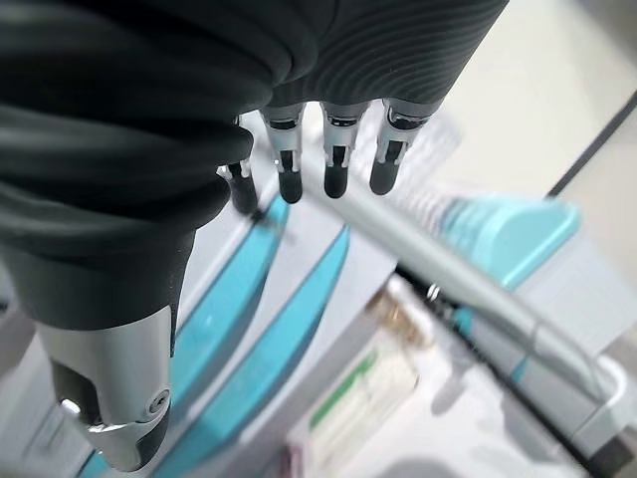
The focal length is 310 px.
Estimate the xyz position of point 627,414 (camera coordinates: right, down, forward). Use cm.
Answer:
(48.4, 26.8, 46.8)

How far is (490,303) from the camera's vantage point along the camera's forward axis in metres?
0.396

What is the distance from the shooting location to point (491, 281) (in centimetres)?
41.6

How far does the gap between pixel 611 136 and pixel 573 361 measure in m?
0.833

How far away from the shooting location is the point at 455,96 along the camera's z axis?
857 millimetres

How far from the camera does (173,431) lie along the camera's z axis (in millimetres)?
414

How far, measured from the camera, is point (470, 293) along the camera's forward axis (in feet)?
1.278

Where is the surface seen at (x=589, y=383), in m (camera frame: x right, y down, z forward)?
(0.404, 0.209, 0.450)

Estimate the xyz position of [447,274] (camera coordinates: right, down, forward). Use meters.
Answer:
(0.163, 0.041, 0.379)

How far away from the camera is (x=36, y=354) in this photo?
1.248 feet

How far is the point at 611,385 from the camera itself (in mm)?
463

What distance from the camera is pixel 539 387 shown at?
44.4cm

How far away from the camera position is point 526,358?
0.426 m
